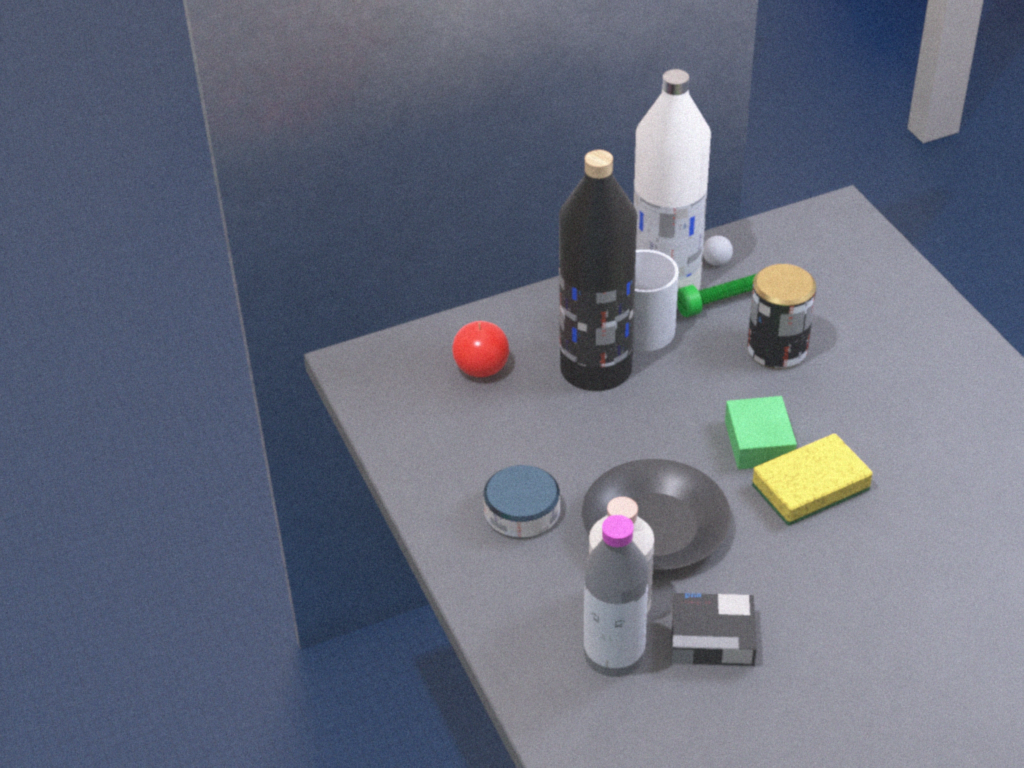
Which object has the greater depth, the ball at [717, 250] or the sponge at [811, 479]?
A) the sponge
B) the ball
B)

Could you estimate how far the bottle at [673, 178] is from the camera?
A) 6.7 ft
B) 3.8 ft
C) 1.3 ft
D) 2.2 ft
A)

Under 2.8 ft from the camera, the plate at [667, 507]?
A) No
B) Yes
A)

